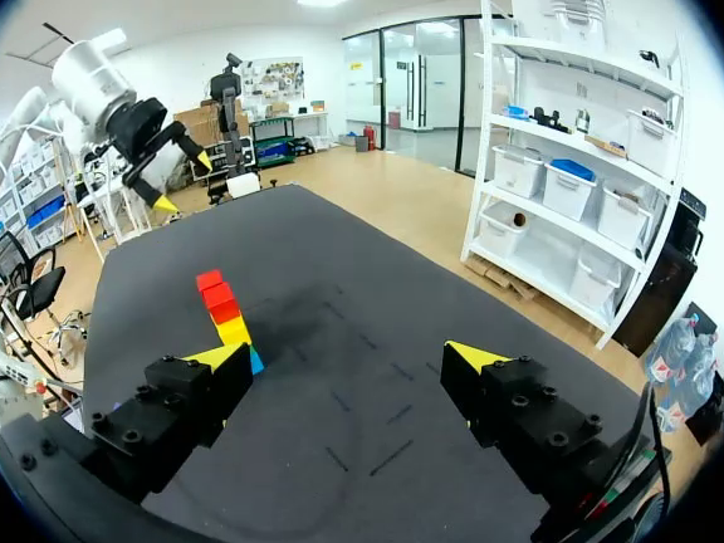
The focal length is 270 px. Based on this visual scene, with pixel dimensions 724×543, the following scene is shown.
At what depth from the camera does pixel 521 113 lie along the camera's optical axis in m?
1.007

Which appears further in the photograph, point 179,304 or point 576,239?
point 576,239

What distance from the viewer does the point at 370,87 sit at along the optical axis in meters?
3.554

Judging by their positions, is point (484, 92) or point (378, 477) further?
point (484, 92)

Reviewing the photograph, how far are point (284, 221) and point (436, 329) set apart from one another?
451 millimetres

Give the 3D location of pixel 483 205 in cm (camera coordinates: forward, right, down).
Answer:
(148.4, 75.0, -39.6)

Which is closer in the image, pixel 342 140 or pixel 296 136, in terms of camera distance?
pixel 296 136

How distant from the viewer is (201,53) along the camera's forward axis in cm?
222.0

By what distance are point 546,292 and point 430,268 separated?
1180mm

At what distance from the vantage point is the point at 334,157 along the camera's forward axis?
3.728 metres

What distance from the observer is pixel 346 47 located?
3.370 metres

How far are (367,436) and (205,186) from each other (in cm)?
382.6

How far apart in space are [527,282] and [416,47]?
3375 mm

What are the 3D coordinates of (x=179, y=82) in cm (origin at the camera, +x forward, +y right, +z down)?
(227.6, -251.3, -253.9)

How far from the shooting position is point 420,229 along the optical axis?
6.734 feet

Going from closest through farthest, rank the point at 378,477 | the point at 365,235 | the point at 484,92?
1. the point at 378,477
2. the point at 365,235
3. the point at 484,92

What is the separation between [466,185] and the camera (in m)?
2.809

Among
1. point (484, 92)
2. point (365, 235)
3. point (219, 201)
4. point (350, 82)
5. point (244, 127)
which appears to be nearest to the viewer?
point (365, 235)

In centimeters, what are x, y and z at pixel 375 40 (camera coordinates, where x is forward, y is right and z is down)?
(295.8, 23.0, -355.1)

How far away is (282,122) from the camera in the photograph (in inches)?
141.38

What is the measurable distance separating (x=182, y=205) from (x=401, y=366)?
3.398m

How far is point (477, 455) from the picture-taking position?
0.713ft

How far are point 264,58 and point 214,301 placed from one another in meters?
4.249
